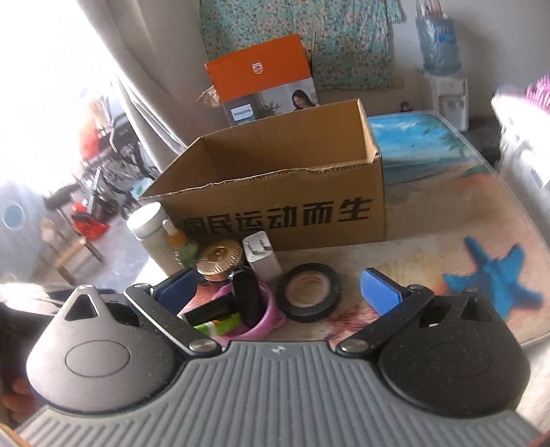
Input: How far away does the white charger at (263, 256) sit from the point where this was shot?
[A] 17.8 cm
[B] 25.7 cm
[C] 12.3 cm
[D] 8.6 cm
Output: [B] 25.7 cm
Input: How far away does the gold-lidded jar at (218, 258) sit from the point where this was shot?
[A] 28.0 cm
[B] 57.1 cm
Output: [A] 28.0 cm
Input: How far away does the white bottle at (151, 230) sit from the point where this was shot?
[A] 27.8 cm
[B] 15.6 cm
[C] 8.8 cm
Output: [A] 27.8 cm
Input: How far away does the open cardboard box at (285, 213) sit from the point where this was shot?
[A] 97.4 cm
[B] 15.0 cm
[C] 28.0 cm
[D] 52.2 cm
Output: [C] 28.0 cm
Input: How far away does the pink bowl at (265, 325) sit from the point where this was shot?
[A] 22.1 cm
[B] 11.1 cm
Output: [A] 22.1 cm
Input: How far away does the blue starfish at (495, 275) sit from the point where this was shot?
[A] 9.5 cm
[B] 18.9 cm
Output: [B] 18.9 cm
